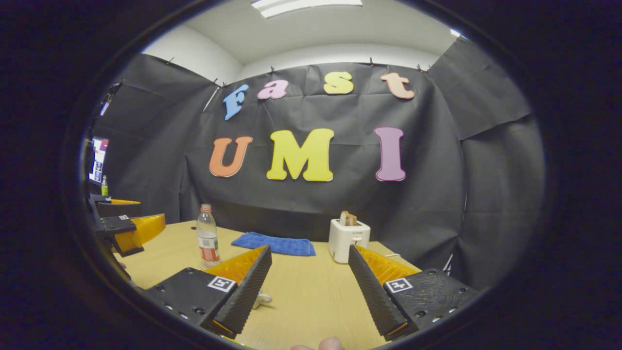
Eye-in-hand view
[request] Depth estimate for the point at (416, 185), please. Give it in cm. Answer in JSON.
[reply] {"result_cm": 63.9}
[request] Check whether the distance from the camera to the point at (217, 253) is below 50 cm. Answer in JSON.
[reply] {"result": true}
[request] What's the depth to the point at (233, 114)? Give it in cm. Answer in JSON.
[reply] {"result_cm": 97.1}
[request] How much distance separates the camera from the point at (219, 155)? Give it in cm. Answer in JSON.
[reply] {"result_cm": 90.1}
[request] Give me the depth of the point at (309, 119). Give it in cm. Answer in JSON.
[reply] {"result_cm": 82.6}
[request] What is the depth value of the point at (421, 194)? Give it in cm. Answer in JSON.
[reply] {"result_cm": 62.9}
[request] What depth does the camera see the point at (351, 168) at? Give it in cm. Answer in JSON.
[reply] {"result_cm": 72.6}
[request] Between the point at (421, 194) and the point at (219, 155), how far is it? Give it in cm. Answer in JSON.
[reply] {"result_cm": 122.6}
